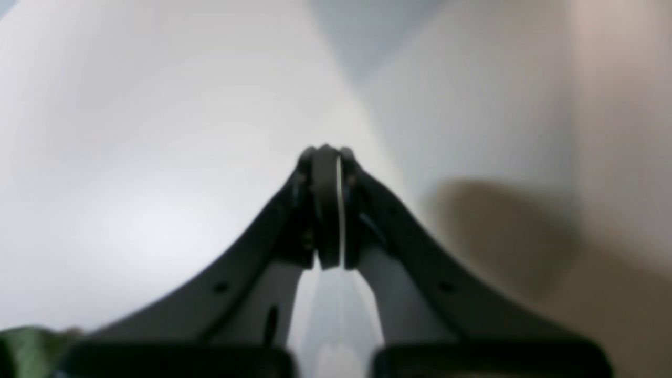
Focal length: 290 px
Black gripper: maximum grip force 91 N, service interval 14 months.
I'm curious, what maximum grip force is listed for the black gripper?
91 N
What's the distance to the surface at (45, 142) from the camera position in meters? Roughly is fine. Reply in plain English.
The distance from the camera to the surface at (45, 142) comes out to 0.20 m.
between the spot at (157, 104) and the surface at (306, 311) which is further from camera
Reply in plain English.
In terms of distance to the camera, between the spot at (157, 104) and the surface at (306, 311) the larger belongs to the spot at (157, 104).
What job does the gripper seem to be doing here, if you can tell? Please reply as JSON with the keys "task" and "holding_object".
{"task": "unclear, no object is visibly being handled", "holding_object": false}
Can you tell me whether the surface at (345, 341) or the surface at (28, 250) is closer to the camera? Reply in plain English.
Out of the surface at (345, 341) and the surface at (28, 250), closest to the camera is the surface at (345, 341).
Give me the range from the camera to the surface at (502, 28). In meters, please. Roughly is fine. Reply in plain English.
The surface at (502, 28) lies at roughly 0.18 m from the camera.
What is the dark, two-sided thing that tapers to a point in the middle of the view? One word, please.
Gripper
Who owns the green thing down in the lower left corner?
Can't tell from the photo.
